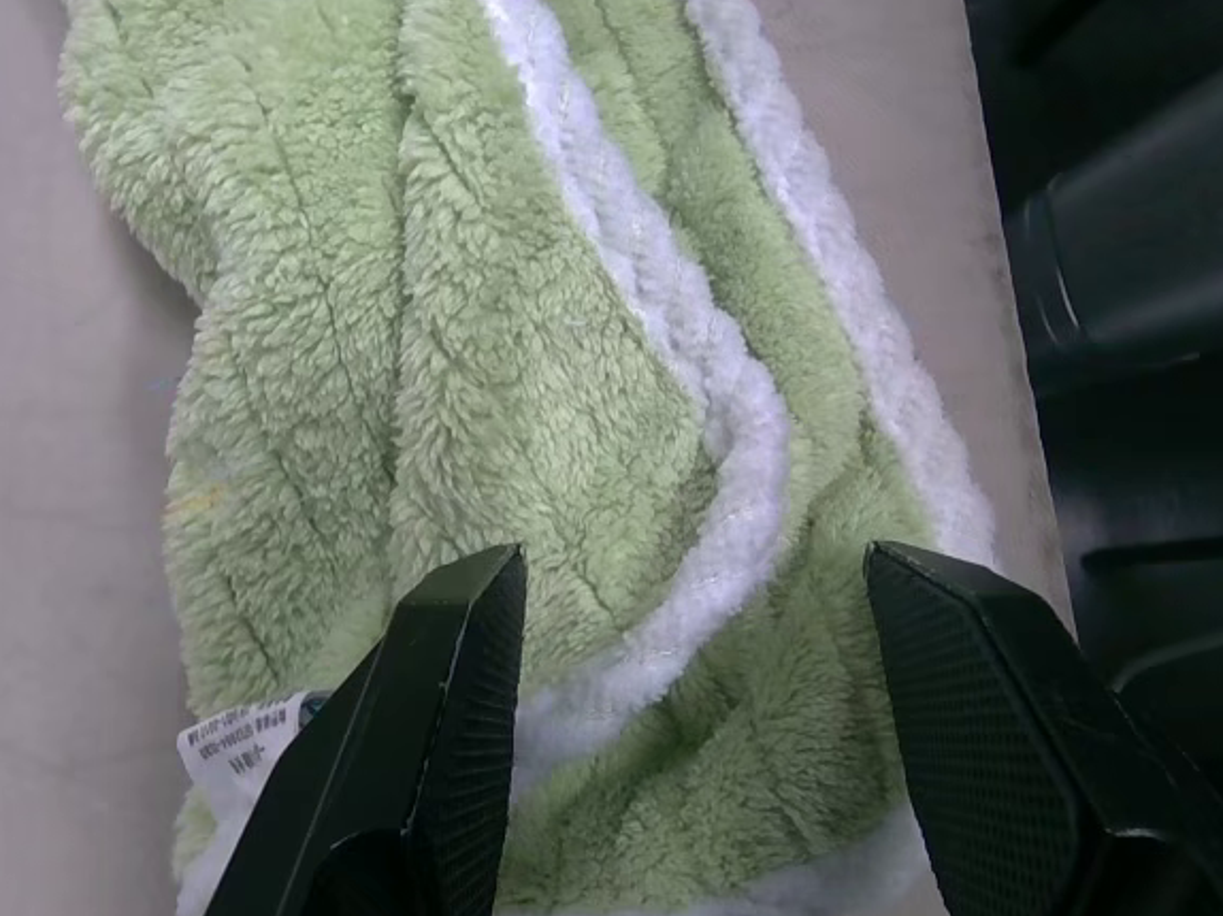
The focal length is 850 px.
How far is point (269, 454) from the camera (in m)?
0.108
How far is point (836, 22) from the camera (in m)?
0.134
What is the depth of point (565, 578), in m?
0.100
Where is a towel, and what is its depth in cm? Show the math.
Pixel: (514, 246)
Endpoints: (164, 526), (921, 368)
Size in pixels = sqrt((921 - 164)**2 + (526 - 368)**2) = 773 px
True size ~ 10.4 cm
Distance from the camera = focal length * true size / size in pixels = 850 * 10.4 / 773 = 11.4 cm
